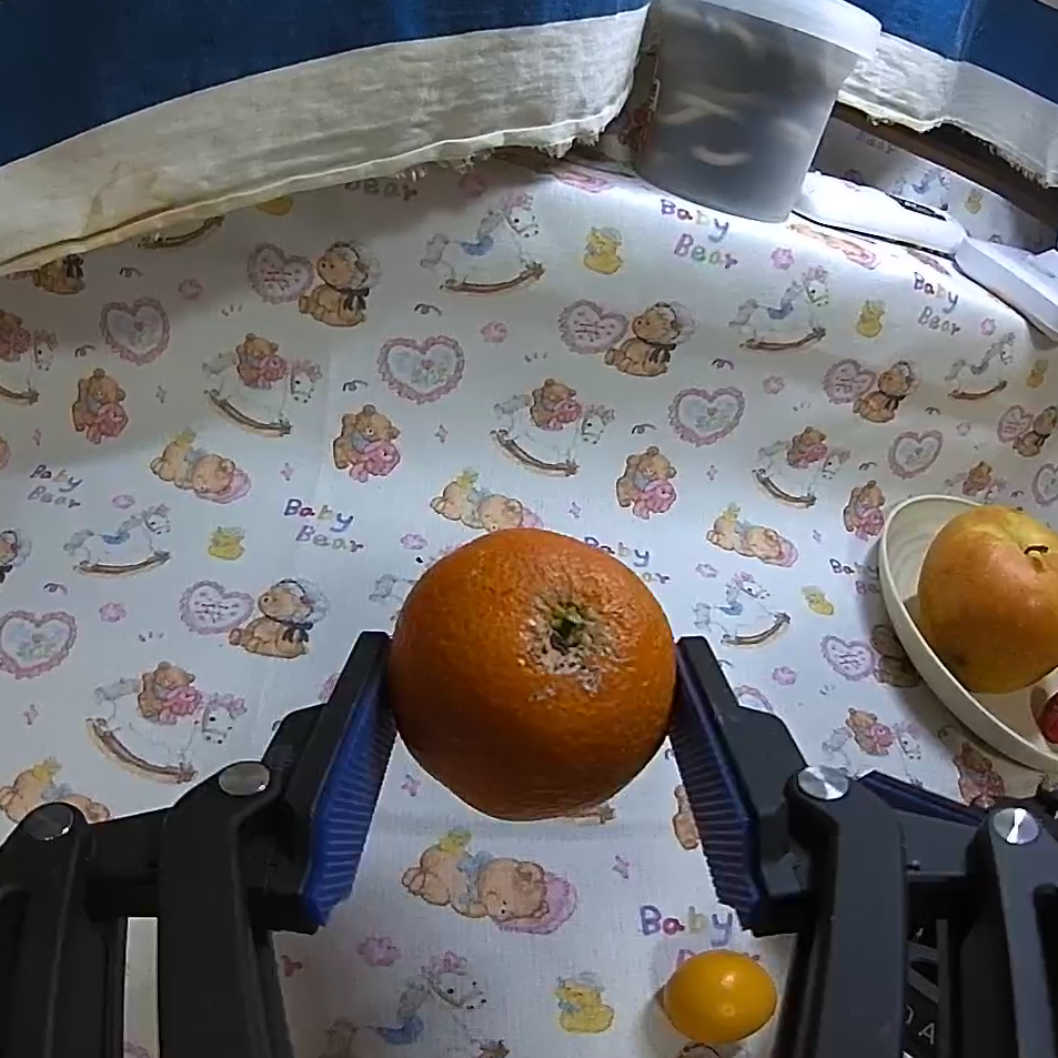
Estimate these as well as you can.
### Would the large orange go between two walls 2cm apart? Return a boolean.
False

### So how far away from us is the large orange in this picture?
Roughly 9.5cm

